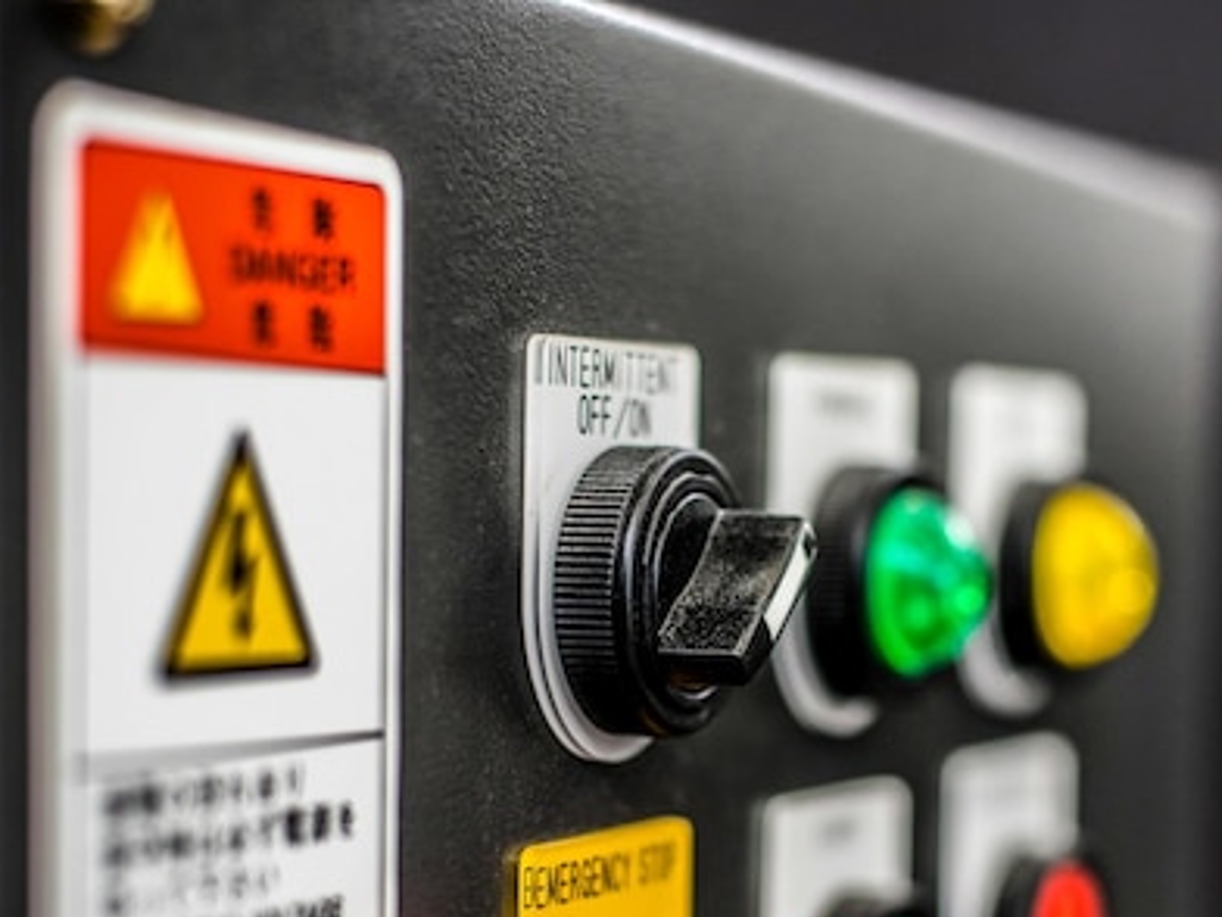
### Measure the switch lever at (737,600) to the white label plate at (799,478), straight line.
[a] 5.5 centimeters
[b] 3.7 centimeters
a

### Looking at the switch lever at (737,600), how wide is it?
1.2 centimeters.

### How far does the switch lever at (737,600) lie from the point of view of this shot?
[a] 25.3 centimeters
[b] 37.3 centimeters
b

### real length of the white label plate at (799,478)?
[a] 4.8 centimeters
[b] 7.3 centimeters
a

